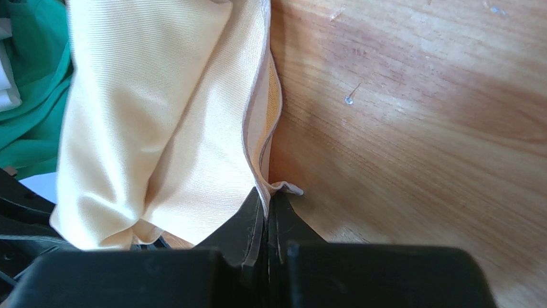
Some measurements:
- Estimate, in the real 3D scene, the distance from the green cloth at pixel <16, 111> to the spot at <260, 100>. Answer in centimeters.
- I get 27.4 cm.
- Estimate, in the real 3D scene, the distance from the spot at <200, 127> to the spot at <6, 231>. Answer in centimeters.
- I get 17.7 cm.
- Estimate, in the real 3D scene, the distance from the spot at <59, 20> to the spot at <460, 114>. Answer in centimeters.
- I get 32.1 cm.
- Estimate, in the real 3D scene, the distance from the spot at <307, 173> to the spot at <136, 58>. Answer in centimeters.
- I get 9.0 cm.
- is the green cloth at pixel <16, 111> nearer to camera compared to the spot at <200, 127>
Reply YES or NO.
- NO.
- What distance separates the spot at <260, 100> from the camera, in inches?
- Roughly 5.0 in.
